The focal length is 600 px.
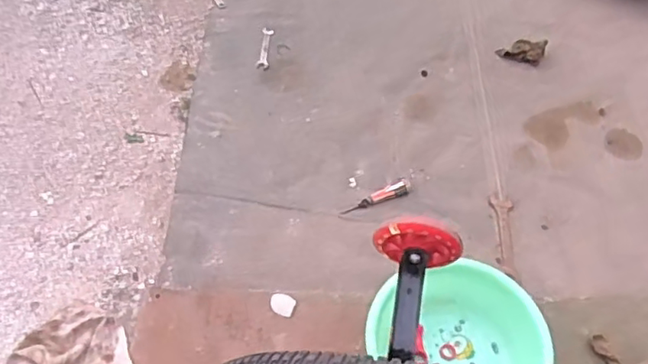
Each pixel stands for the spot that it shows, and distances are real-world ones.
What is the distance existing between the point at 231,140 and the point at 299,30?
446 millimetres

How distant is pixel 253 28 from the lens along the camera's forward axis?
1.815 meters

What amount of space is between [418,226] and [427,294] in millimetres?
669

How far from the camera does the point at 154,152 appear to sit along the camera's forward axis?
1563 mm

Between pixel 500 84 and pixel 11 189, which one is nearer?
pixel 11 189

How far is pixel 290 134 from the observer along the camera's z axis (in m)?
1.622

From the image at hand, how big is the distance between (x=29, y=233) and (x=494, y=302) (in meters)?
1.071

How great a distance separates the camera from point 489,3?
188.6cm

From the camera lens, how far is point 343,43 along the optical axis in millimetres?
1815

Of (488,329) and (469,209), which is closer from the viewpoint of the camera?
(488,329)

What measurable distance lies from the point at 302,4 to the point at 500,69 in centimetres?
63.9

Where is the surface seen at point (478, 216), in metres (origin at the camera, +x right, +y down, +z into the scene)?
(0.390, 0.086, 1.515)

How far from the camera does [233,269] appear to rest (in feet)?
4.556

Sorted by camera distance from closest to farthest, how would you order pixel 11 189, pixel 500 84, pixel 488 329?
pixel 488 329 → pixel 11 189 → pixel 500 84

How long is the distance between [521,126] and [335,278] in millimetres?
692

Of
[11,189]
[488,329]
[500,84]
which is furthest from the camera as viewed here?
[500,84]

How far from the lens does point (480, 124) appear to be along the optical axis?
163.8 cm

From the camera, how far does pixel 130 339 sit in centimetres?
129.1

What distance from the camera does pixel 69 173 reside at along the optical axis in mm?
1508

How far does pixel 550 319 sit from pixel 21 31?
5.263ft

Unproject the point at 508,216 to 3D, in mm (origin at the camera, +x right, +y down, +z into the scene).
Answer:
(464, 85, 1510)

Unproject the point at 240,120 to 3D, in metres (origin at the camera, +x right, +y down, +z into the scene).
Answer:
(-0.228, -0.167, 1.635)
